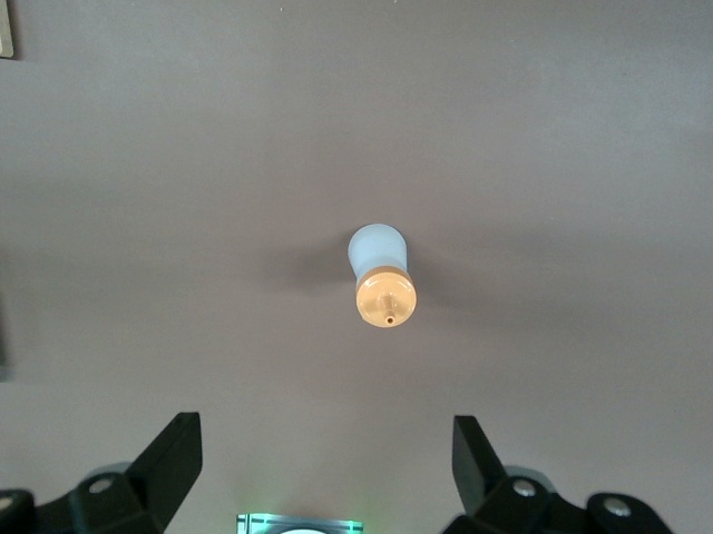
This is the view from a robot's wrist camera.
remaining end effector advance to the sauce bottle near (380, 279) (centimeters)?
21.6
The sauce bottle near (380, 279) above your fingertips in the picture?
yes
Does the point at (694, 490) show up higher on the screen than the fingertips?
no
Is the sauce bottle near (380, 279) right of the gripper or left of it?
right
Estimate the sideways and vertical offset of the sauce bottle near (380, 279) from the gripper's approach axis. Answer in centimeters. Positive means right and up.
(3.1, 2.5)
